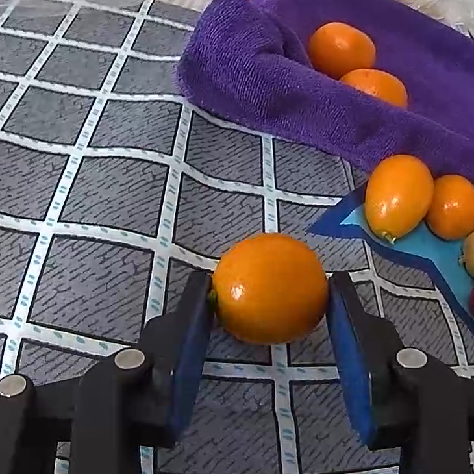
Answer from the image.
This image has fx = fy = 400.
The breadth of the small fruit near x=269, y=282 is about 3 cm.
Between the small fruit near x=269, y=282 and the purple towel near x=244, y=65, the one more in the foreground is the small fruit.
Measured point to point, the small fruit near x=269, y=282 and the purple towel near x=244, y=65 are 10 cm apart.
